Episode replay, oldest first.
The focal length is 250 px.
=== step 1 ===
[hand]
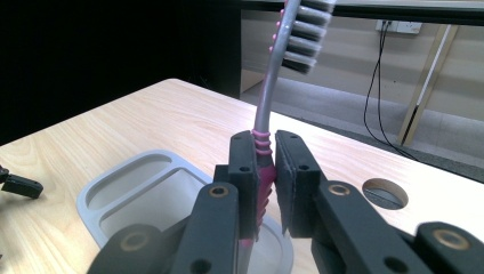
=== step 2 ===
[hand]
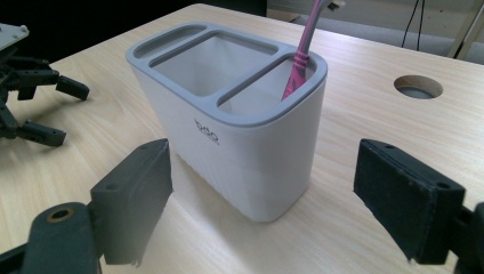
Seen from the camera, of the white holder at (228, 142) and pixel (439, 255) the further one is the white holder at (228, 142).
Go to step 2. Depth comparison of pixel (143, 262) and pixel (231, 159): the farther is pixel (143, 262).
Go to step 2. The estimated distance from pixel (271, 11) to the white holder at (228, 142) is 190.0 cm.
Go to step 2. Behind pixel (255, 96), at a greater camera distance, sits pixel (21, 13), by 58.1 cm.
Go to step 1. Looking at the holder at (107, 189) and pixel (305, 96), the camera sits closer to the holder at (107, 189).
